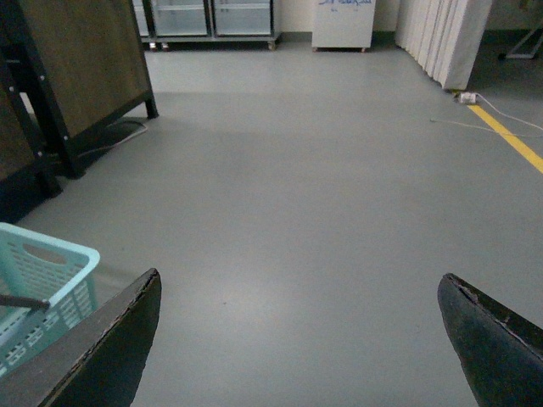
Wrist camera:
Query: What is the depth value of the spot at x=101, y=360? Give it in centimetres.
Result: 7.0 centimetres
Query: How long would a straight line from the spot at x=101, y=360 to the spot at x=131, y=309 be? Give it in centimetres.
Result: 1.3 centimetres
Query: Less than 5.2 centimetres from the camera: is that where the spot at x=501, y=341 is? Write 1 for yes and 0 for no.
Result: 0
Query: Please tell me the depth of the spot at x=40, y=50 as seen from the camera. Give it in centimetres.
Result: 100.5 centimetres
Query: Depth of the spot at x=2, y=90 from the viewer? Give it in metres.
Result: 0.920 metres
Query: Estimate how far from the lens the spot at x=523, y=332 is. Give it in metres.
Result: 0.073 metres
